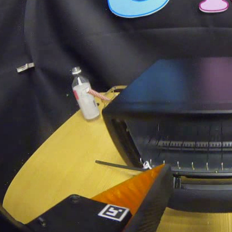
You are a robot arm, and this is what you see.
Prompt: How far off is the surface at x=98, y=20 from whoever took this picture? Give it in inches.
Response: Somewhere near 27.4 in.

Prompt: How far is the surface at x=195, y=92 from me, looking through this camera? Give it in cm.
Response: Maybe 20.9 cm.

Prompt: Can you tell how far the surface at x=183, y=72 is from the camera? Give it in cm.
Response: Its depth is about 28.1 cm.

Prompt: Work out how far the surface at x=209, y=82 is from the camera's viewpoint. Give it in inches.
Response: 8.8 in.

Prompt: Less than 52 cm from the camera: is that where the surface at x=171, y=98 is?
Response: Yes

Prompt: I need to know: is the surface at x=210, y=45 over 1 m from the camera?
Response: No

